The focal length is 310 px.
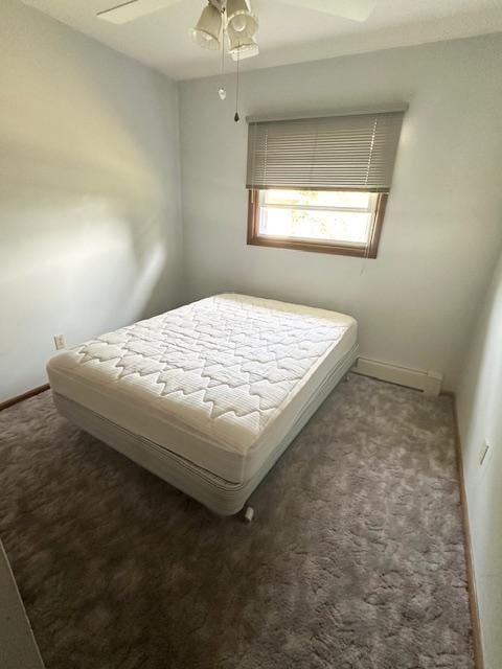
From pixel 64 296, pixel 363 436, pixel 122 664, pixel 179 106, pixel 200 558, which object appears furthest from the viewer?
pixel 179 106

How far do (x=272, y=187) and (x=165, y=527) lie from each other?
8.37ft

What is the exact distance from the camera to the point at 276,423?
1347mm

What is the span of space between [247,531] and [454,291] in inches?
84.0

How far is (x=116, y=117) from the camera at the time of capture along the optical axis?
2432 mm

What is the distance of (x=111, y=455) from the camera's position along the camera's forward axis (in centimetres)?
175

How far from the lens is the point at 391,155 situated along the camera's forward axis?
2205 millimetres

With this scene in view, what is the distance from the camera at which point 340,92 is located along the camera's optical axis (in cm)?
227

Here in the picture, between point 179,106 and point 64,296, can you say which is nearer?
point 64,296

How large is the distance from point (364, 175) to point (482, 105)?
2.46 ft

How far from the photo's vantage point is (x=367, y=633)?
106cm

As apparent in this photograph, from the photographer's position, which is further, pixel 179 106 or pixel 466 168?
pixel 179 106

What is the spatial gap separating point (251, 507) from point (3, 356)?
6.25 feet

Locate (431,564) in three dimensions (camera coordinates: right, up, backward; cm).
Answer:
(75, -95, -128)

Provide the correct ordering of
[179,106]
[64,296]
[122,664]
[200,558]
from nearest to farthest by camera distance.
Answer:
[122,664] → [200,558] → [64,296] → [179,106]

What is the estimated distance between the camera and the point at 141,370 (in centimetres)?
157

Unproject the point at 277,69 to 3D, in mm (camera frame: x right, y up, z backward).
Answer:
(209, 2077, -2428)

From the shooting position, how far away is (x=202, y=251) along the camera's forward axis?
10.7 ft

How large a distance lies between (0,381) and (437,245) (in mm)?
3209

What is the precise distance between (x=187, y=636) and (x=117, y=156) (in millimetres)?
3000

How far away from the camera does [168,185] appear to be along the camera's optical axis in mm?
3057

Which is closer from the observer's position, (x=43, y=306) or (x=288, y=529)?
(x=288, y=529)

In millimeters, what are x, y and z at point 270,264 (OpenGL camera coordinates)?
(184, 661, -2943)
